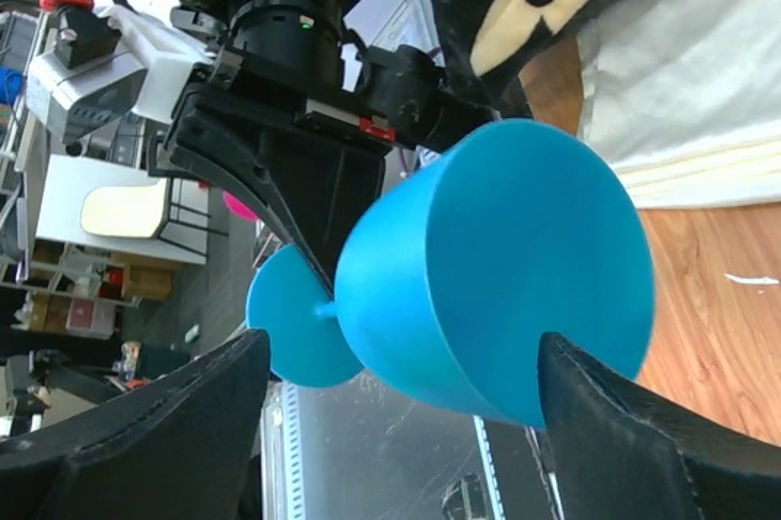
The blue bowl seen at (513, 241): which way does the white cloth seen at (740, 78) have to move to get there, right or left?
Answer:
Left
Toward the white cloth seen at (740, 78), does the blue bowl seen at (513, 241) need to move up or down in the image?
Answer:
Up
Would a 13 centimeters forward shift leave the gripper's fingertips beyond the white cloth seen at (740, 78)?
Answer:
No
